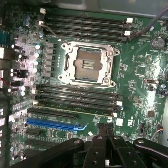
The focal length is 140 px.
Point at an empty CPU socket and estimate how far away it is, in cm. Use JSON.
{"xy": [89, 65], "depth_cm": 24.5}
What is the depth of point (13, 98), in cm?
26.1
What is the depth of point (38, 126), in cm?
26.2
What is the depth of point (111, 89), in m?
0.248
